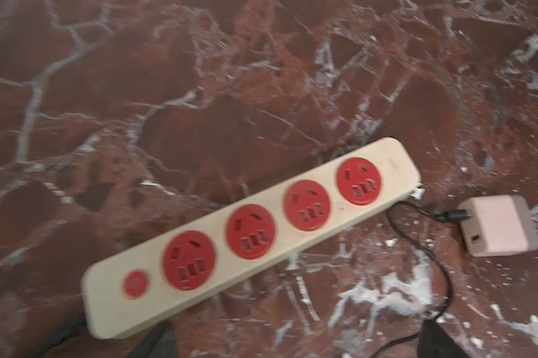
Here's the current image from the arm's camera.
From the viewpoint of this photo, the power strip at 150,281 is 0.218 metres away.
The sideways correction needed to align the end effector with the power strip at 150,281 is 0.094 metres to the left.
